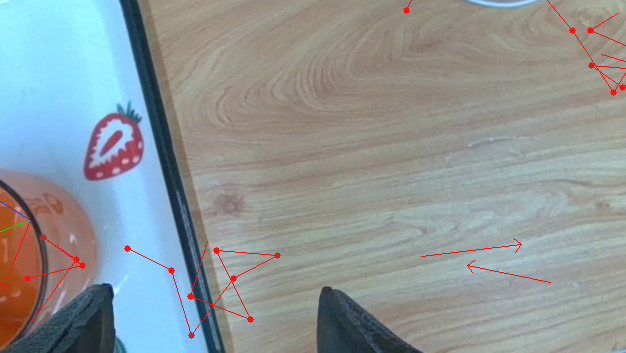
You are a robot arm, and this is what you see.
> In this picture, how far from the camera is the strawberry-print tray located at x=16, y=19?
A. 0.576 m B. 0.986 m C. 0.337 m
C
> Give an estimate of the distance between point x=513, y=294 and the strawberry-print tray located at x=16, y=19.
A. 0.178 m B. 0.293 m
B
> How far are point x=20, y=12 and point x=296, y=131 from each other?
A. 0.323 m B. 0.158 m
B
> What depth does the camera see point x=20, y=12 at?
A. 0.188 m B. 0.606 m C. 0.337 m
C
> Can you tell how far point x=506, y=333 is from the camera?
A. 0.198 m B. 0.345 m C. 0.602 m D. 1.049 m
B
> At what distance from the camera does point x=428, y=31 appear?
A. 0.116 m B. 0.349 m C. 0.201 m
B
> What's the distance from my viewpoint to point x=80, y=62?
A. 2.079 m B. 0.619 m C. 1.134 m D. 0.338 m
D
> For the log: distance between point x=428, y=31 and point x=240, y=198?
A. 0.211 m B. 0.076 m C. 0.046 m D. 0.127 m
D
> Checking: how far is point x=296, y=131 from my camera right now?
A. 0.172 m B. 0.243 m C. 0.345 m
C
